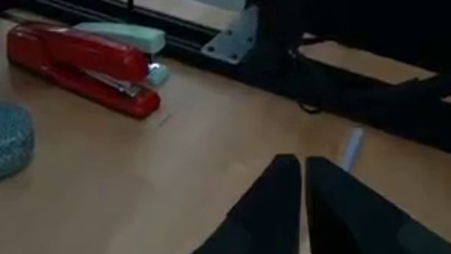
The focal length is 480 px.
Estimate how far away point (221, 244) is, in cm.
6.5
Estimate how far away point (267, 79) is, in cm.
56.9
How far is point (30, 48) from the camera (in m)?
0.521
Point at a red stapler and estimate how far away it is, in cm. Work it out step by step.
Pixel: (98, 67)
Edge pixels: (74, 91), (97, 35)
Span in the image = sqrt((97 - 74)**2 + (91 - 35)**2) = 61 px
Real span ~ 6.4 cm
Depth = focal length * real span / span in the image = 480 * 6.4 / 61 = 50.4 cm
